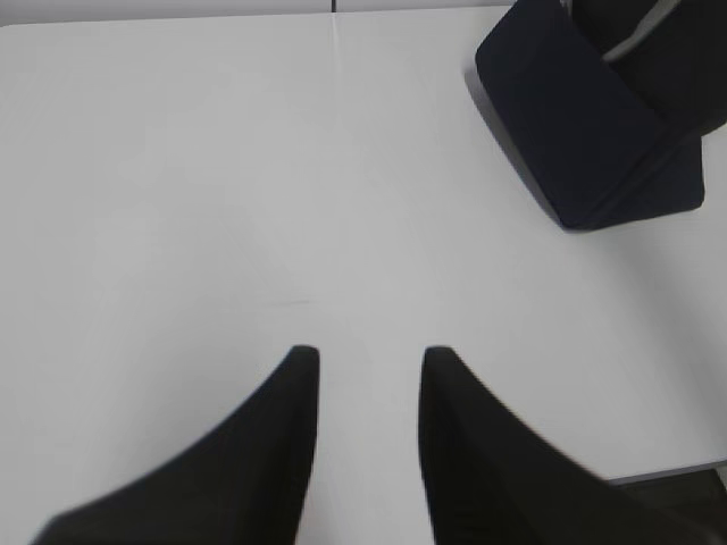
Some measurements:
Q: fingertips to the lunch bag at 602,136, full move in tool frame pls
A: 18.1cm to the right; 0.1cm up; 34.1cm forward
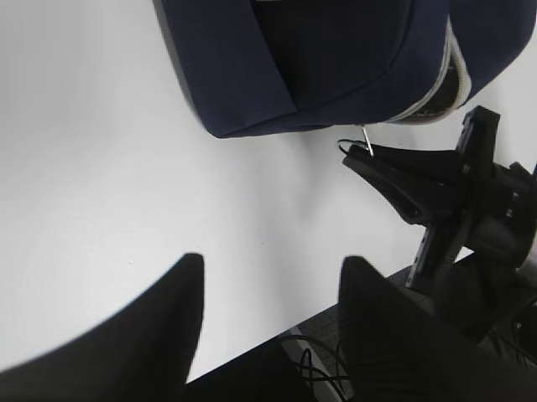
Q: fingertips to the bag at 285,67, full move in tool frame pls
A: 0.7cm to the right; 5.2cm up; 14.0cm forward
